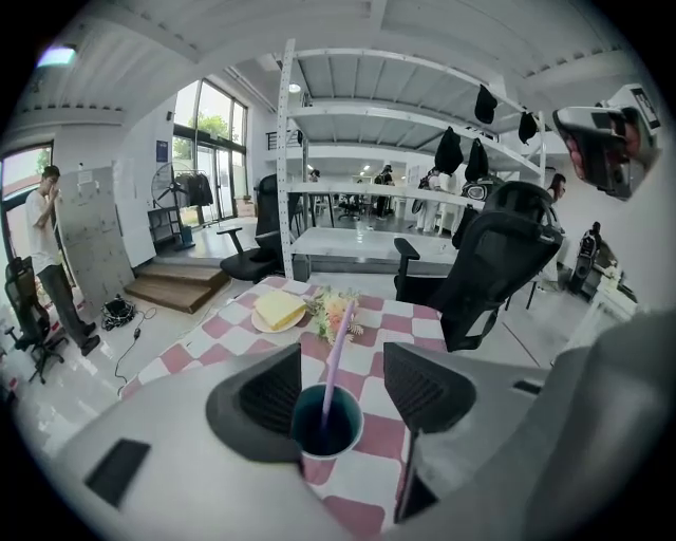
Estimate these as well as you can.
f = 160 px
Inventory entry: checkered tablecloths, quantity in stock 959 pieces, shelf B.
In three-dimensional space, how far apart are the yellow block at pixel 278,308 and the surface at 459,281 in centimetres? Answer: 57.7 cm
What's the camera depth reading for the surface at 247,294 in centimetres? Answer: 49.0 cm
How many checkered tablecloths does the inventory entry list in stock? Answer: 959 pieces
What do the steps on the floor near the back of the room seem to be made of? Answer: Brown wood
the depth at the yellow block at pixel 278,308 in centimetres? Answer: 39.8 cm
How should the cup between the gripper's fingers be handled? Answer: Grip it gently and keep it upright so it doesn't tip or get crushed.
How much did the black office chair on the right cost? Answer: The photo doesn't show the chair's price, so I can't tell.
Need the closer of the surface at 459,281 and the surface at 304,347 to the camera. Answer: The surface at 304,347
